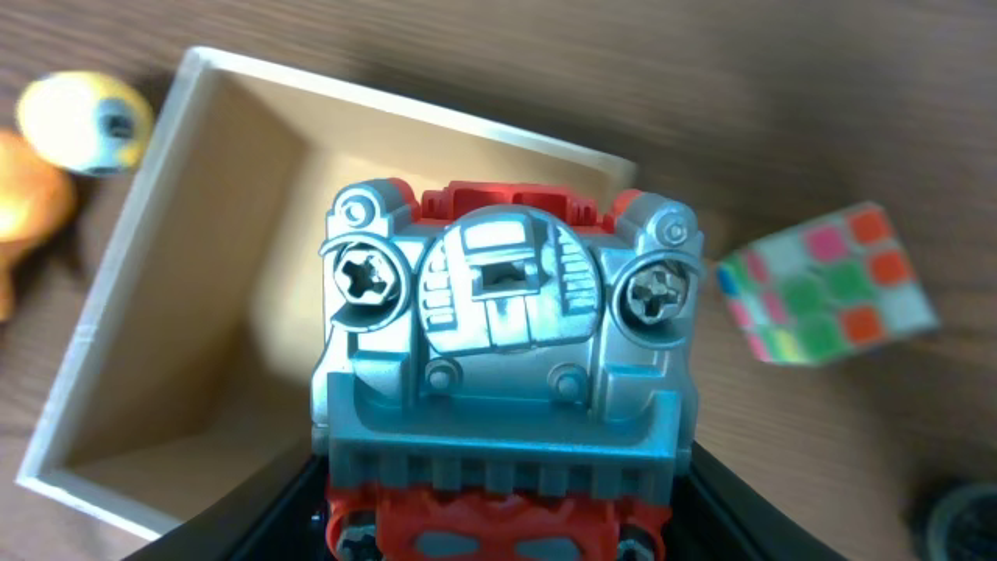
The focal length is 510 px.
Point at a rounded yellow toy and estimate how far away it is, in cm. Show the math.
Location: (84, 114)
Endpoints: (61, 165), (106, 75)
Span in pixels = √((106 - 61)² + (165 - 75)²) = 101 px
Actual span ≈ 5.7 cm
Depth = focal length × actual span / span in pixels = 510 × 5.7 / 101 = 28.8 cm
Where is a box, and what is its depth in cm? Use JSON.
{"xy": [175, 412], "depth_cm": 26.0}
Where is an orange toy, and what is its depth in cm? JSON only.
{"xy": [36, 187], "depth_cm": 28.2}
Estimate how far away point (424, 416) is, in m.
0.072
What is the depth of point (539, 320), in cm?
7.1
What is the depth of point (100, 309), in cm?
20.2
